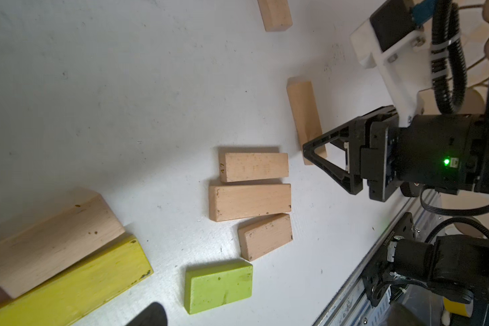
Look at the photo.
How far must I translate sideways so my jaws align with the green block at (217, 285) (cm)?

5.2 centimeters to the left.

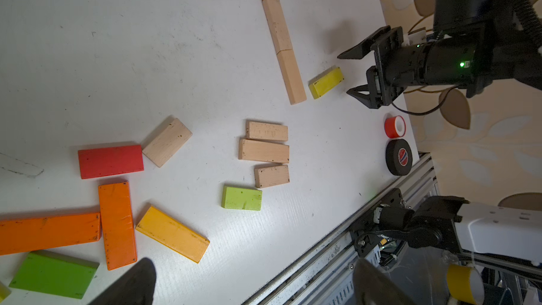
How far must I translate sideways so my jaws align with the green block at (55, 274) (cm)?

19.8 centimeters to the left.

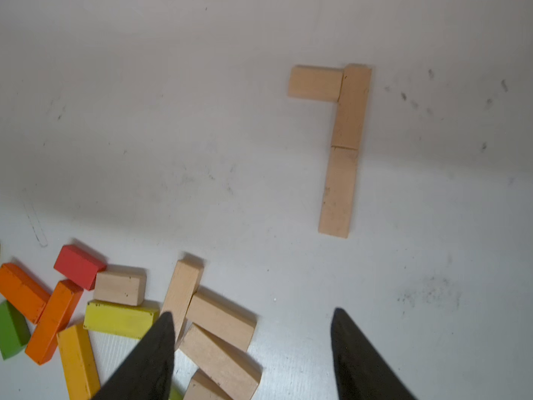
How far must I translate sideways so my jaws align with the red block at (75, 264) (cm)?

21.5 centimeters to the left.

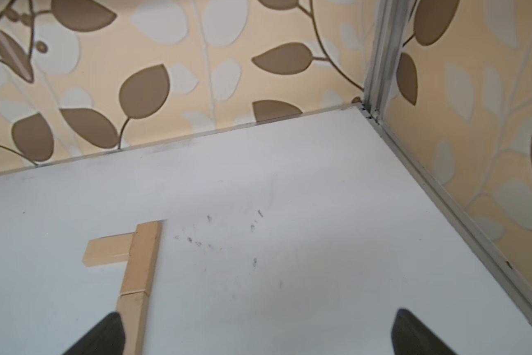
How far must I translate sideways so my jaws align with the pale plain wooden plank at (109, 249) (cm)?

18.4 centimeters to the left.

